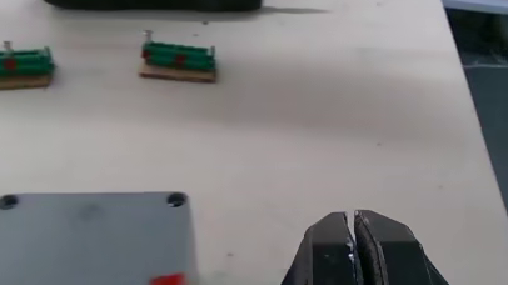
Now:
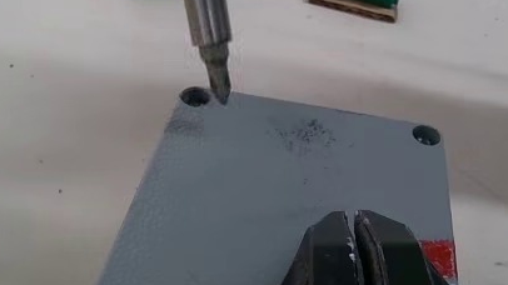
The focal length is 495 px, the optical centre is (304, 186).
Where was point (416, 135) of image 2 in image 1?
[169, 202]
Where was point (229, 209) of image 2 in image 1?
[29, 280]
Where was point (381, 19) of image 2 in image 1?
[202, 82]
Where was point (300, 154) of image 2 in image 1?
[84, 231]
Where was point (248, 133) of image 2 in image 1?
[47, 222]
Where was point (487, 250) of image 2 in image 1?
[272, 263]
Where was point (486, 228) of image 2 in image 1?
[273, 246]
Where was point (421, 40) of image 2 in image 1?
[235, 96]
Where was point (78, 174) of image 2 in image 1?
out of view
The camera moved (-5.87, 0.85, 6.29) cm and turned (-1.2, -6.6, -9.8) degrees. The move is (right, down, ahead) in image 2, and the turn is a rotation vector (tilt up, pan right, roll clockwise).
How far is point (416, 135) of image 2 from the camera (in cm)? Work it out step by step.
Match in image 1: (169, 202)
Lens distortion: small
Without the rotation = (169, 202) rotated by (1.2, 6.6, 9.8) degrees = (229, 174)
Disparity in x = 229 - 416 = -187 px
Pixels from centre = 229 - 304 = -75 px
Depth = (focal length * move right - pixels from centre * move ahead) / disparity = (495 * (-5.87) - (-75) * 6.29) / (-187) = (-2905.65 - (-471.75)) / (-187) = -2433.9 / (-187) = 13.0 cm
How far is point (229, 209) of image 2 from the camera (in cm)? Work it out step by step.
Match in image 1: (29, 280)
Lens distortion: small
Without the rotation = (29, 280) rotated by (1.2, 6.6, 9.8) degrees = (90, 224)
Disparity in x = 90 - 229 = -139 px
Pixels from centre = 90 - 304 = -214 px
Depth = (focal length * move right - pixels from centre * move ahead) / disparity = (495 * (-5.87) - (-214) * 6.29) / (-139) = (-2905.65 - (-1346.06)) / (-139) = -1559.59 / (-139) = 11.2 cm
